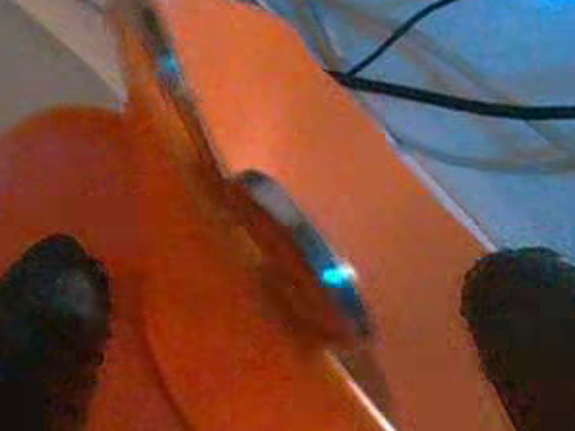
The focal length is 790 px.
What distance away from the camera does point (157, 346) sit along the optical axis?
0.555ft

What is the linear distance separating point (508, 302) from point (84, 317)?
52 mm

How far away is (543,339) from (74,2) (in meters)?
0.284

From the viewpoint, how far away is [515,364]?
0.093 m

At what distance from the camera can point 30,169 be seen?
178mm

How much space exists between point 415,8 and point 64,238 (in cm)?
38.8

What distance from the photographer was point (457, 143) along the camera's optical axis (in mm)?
493

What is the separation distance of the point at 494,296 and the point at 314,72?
177 mm

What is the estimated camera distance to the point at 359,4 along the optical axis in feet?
1.500

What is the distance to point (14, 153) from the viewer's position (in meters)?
0.179

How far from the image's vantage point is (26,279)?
88 mm

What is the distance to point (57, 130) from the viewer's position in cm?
19.7

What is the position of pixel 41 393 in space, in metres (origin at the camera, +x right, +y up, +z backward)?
(-0.025, -0.018, -0.076)

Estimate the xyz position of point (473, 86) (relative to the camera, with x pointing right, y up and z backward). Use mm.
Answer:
(108, 76, -468)

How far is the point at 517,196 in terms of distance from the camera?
1.641ft

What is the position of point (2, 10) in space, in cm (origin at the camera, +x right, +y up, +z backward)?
(-9.9, 7.1, -26.4)
